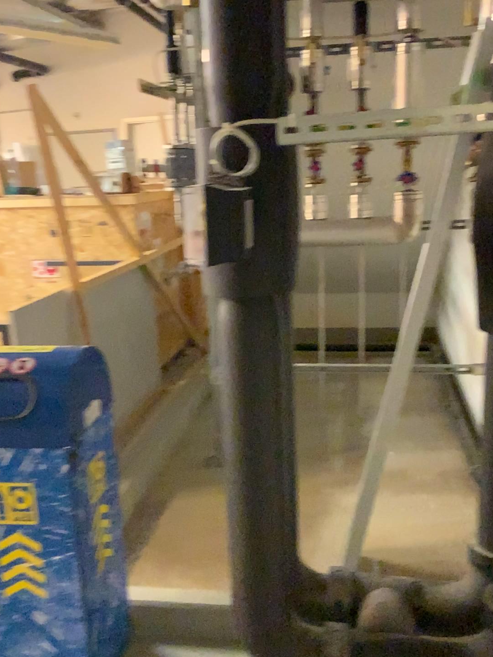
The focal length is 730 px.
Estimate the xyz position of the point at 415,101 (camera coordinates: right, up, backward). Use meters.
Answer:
(0.90, 1.20, -3.90)

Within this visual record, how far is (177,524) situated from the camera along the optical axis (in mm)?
3233

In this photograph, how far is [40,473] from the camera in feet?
6.61

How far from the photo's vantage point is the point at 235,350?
1621mm

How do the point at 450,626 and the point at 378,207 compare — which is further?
the point at 378,207

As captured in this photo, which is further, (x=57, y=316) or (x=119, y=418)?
(x=119, y=418)

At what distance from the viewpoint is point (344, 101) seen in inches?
158

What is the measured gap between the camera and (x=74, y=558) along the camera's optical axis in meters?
2.07

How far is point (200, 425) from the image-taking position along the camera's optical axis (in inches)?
174

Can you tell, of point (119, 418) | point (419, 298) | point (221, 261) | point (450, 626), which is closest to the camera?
point (221, 261)

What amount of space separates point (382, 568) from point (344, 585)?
2.30 feet

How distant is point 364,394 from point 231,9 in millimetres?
2714

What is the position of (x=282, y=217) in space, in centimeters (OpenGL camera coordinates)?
(8, 23, -153)

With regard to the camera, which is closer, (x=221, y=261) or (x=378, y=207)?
(x=221, y=261)

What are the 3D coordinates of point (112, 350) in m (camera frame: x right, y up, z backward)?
(-0.79, -0.13, -4.32)

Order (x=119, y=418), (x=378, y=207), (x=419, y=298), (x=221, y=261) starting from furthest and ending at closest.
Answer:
(x=119, y=418) > (x=378, y=207) > (x=419, y=298) > (x=221, y=261)

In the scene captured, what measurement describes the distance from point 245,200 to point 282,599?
1.00 m

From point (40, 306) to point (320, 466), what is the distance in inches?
63.8

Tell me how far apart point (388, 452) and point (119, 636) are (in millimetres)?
1889

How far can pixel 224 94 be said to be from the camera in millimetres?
1473

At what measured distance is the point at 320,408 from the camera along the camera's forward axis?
3.98 meters

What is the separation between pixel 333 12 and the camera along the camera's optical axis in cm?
324

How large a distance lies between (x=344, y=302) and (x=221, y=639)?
5.99ft
